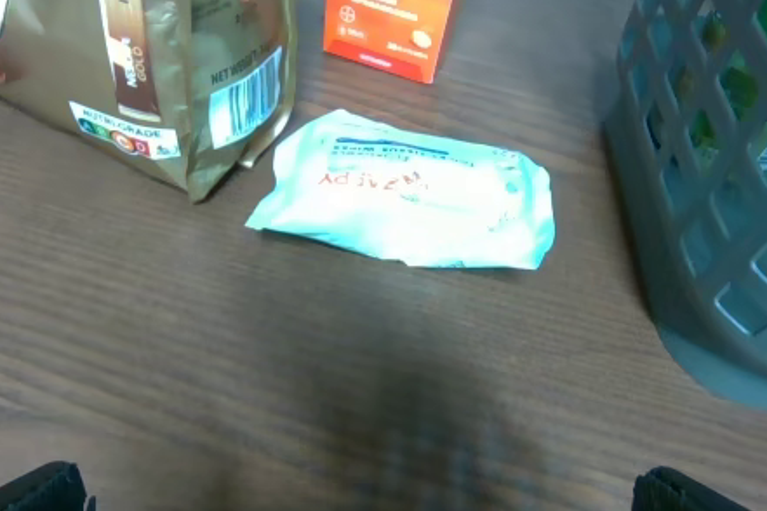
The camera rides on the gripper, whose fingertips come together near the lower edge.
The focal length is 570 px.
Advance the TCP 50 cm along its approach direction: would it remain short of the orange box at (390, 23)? No
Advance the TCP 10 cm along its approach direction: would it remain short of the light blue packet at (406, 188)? Yes
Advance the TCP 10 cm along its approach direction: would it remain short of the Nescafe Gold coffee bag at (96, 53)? Yes
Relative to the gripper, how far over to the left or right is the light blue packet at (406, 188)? 2.0 cm to the right
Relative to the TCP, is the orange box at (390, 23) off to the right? Yes
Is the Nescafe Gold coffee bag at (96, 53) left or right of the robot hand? Left
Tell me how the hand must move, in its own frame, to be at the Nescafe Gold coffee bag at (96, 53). 9.5 cm to the left, then 6.2 cm up, then 15.1 cm forward
